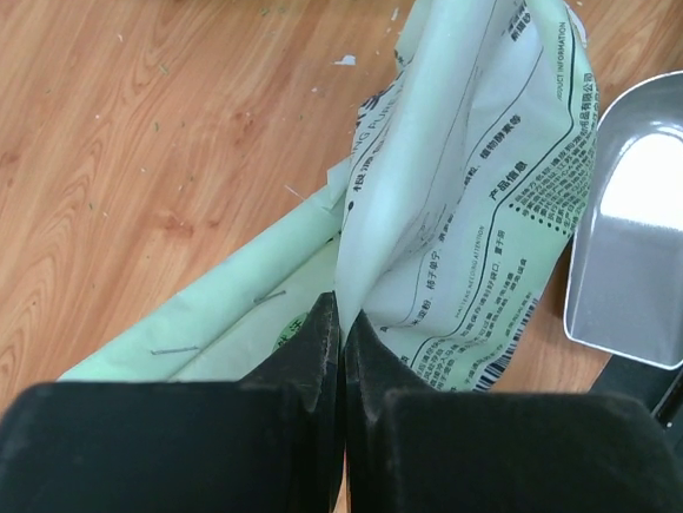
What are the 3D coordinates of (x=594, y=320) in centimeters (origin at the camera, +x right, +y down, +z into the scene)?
(12.7, 3.2, 23.0)

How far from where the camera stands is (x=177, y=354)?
0.133m

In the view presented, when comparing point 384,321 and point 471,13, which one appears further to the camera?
point 384,321

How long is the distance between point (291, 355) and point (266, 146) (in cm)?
24.7

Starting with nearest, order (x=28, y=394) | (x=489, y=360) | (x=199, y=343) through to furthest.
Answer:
1. (x=28, y=394)
2. (x=199, y=343)
3. (x=489, y=360)

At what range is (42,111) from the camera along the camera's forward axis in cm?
38.0

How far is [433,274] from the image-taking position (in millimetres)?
160

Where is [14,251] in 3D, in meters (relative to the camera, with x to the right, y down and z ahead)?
(-0.275, -0.004, 0.385)

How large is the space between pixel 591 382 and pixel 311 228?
0.197m

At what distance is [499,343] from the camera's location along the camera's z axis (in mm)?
191

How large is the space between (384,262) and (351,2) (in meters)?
0.256

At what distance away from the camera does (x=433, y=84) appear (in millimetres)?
108

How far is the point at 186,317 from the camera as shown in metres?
0.135

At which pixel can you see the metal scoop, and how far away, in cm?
[643,247], 23.7 cm

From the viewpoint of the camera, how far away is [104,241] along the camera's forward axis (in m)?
0.357

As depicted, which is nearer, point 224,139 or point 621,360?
point 621,360

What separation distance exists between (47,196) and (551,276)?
1.261 feet

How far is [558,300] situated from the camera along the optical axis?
260 millimetres
